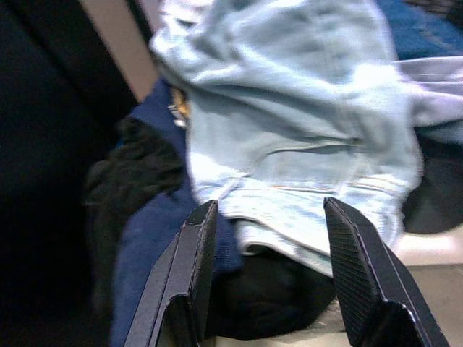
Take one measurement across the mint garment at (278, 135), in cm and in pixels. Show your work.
Physical size ≈ 19.1 cm
Edge pixels: (188, 160), (409, 99)
Apparent size = sqrt((409 - 188)^2 + (160 - 99)^2) = 229 px
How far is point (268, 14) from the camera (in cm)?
20.7
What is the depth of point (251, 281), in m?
0.186
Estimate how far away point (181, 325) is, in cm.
7.1
